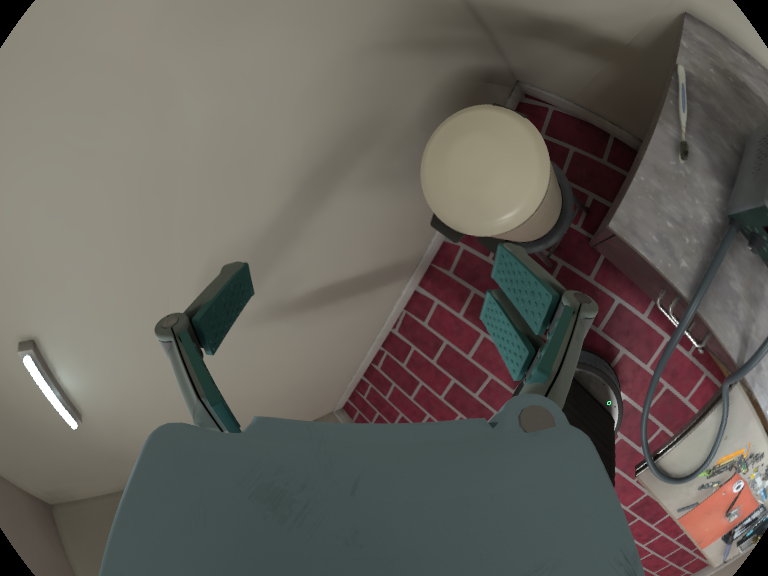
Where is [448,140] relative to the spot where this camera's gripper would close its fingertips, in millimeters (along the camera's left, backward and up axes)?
(-121, -297, 258)

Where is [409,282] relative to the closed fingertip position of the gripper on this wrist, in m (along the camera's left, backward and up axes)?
(-0.141, -1.308, 0.025)

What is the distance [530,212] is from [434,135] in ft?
0.756

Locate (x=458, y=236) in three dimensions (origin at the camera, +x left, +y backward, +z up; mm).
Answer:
(-134, -472, 93)

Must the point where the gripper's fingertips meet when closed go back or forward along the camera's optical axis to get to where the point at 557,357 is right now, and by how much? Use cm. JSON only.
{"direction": "back", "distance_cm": 7.5}

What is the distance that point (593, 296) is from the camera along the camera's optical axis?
3.025 ft

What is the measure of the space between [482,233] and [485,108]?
228mm

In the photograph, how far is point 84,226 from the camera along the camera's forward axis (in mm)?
300

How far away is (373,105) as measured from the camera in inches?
24.37

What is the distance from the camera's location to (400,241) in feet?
3.756

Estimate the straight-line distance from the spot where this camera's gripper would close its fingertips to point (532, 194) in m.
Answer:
0.360

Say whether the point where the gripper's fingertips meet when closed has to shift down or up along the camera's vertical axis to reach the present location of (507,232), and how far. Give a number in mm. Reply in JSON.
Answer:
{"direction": "up", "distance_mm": 94}

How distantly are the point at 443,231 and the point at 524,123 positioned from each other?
0.813 feet

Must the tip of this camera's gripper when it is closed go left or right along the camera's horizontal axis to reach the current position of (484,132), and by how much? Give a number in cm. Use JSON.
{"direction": "right", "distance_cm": 17.3}

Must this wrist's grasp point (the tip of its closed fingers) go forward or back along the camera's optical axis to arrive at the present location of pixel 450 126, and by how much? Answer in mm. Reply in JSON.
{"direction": "forward", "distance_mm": 295}

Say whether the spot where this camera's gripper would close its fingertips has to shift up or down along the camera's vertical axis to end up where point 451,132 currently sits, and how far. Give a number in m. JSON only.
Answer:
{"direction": "up", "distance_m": 0.274}

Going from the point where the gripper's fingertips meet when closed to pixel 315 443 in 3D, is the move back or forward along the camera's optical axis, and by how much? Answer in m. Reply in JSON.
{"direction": "back", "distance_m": 0.093}

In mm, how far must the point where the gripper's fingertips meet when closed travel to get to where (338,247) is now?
807

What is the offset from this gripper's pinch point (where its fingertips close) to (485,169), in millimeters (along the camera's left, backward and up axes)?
(-169, -259, 186)

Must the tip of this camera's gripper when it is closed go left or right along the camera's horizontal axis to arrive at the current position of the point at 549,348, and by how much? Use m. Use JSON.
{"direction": "right", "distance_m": 0.048}
